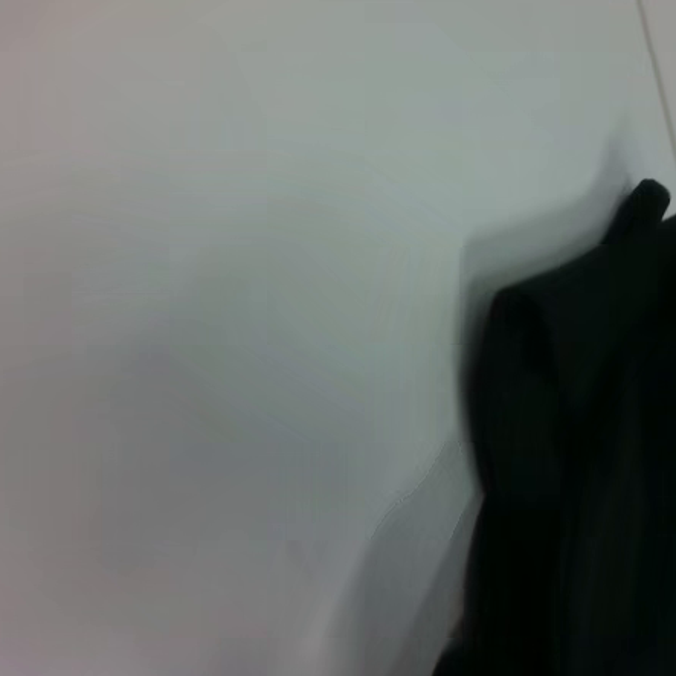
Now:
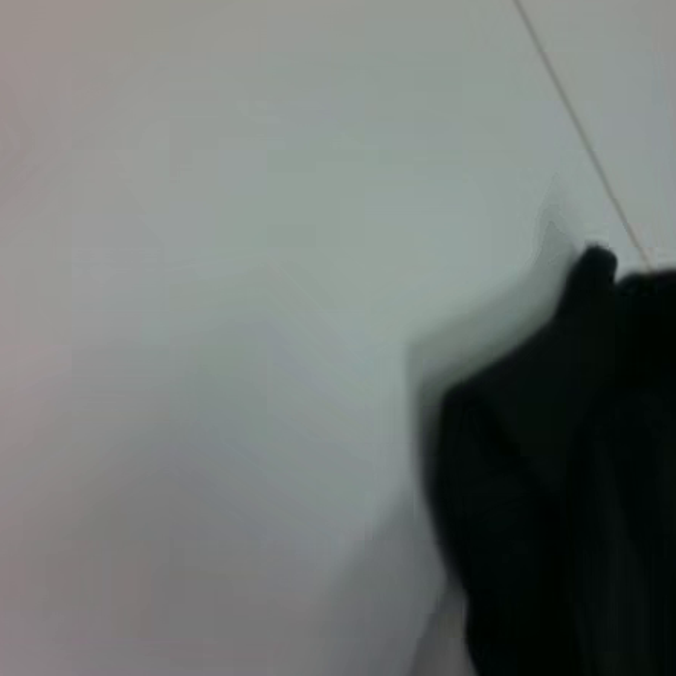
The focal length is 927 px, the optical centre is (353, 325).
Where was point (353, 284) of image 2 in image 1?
[425, 170]
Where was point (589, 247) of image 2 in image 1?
[646, 183]
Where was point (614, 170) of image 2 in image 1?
out of view
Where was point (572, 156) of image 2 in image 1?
[644, 91]
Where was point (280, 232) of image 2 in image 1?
[366, 101]
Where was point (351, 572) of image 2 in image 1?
[383, 448]
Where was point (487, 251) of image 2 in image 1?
[551, 167]
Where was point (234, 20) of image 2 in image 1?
out of view
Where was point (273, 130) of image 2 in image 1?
out of view
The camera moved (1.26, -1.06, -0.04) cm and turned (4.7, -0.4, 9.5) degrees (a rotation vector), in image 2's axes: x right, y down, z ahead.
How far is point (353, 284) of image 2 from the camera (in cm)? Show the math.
Match in image 1: (425, 170)
Lens distortion: small
With the camera's turn undone = (425, 170) rotated by (-4.7, 0.4, -9.5) degrees = (411, 237)
Shift in x = 411 − 353 = 58 px
Pixels from centre = 411 − 353 = 58 px
Depth = (focal length × move right − pixels from centre × move ahead) ÷ shift = (927 × 1.26 − 58 × (-0.04)) ÷ 58 = (1168.02 − (-2.32)) ÷ 58 = 1170.34 ÷ 58 = 20.2 cm
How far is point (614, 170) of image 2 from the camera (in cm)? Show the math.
Match in image 1: out of view, so can't triangulate
Depth by eye ≈ 36.5 cm
